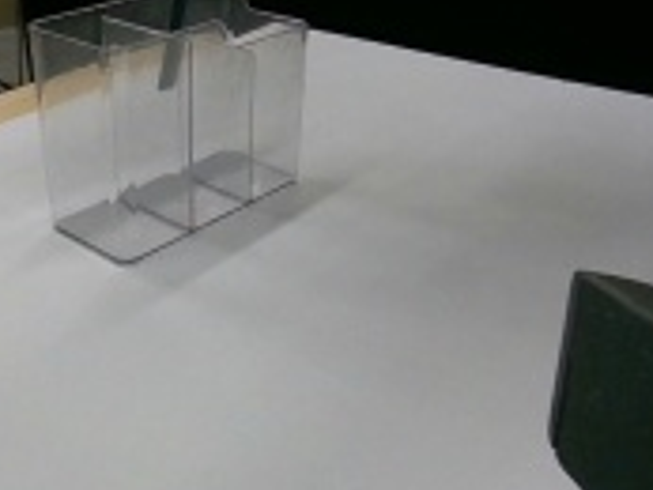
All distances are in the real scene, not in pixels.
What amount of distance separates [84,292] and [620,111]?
38.8 cm

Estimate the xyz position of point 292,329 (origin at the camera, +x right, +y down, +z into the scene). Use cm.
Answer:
(-1.5, 3.4, 33.2)

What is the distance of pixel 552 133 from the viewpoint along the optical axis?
1.748 feet

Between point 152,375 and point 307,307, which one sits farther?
point 307,307

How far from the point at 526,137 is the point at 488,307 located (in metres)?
0.198

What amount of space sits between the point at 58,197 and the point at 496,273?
0.666ft

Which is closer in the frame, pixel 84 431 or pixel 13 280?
pixel 84 431

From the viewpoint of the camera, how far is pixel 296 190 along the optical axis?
0.441 metres

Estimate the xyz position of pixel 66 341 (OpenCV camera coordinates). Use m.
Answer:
(-0.103, 0.038, 0.312)

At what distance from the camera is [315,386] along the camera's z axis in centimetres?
30.2

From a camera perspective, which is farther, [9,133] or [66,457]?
[9,133]

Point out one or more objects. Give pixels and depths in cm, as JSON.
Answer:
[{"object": "organizer", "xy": [175, 137], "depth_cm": 35.4}]

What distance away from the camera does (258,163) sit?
0.416 metres

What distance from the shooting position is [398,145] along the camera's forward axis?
50.4 centimetres

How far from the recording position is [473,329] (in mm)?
343

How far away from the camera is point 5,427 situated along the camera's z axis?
26.7 centimetres

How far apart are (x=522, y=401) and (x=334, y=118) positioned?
27.5cm

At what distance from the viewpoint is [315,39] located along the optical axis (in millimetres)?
696
